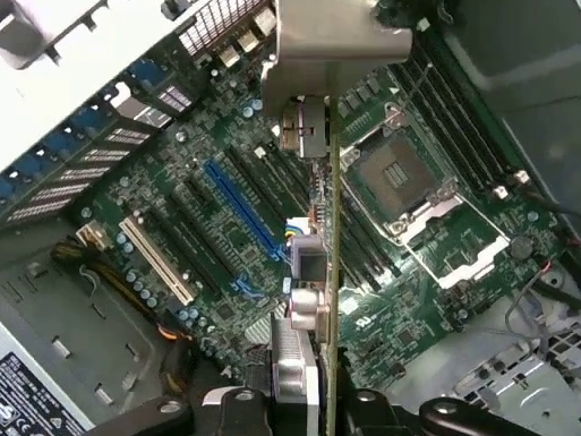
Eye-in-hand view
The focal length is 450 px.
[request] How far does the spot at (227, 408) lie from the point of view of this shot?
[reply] about 9.8 centimetres
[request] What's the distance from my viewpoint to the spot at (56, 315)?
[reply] about 26.9 centimetres
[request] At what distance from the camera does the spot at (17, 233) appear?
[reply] about 28.7 centimetres
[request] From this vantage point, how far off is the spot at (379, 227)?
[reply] about 37.6 centimetres
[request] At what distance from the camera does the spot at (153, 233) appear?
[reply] about 36.6 centimetres
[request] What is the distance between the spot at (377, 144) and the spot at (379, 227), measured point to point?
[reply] about 6.8 centimetres
